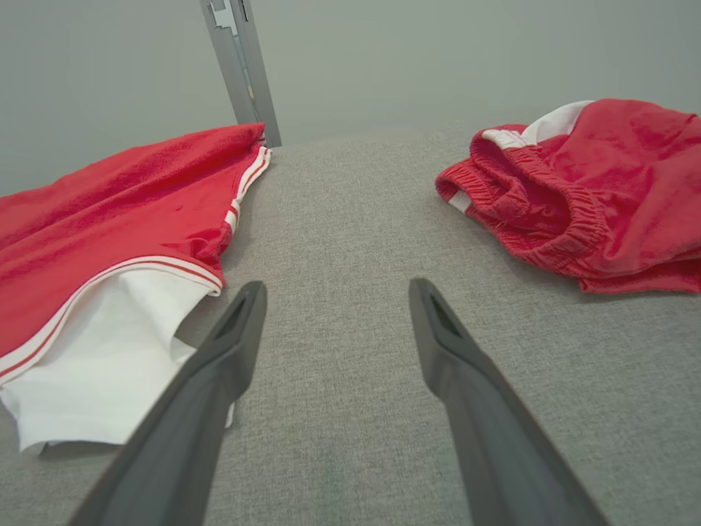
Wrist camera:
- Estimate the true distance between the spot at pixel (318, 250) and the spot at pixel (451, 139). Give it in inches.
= 8.7
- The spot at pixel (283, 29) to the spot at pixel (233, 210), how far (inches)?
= 19.1
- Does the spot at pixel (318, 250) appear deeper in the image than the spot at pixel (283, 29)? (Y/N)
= N
